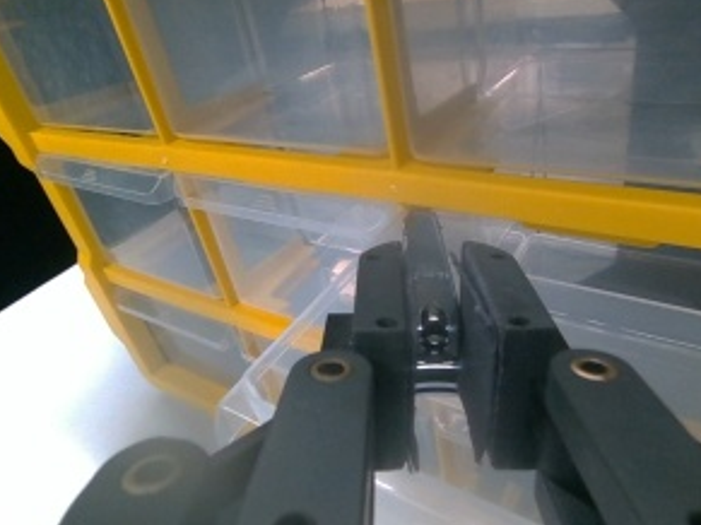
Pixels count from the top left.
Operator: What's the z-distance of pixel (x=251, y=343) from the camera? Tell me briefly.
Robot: Looks like 11.7 inches.
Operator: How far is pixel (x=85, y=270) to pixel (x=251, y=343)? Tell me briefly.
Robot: roughly 5.6 inches
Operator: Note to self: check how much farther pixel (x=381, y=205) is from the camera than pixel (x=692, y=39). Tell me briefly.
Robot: It's 2.6 inches farther away.
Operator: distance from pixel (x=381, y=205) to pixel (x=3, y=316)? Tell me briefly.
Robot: ~21.2 inches
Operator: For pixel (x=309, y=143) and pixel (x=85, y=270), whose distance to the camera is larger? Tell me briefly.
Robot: Pixel (x=85, y=270) is deeper.
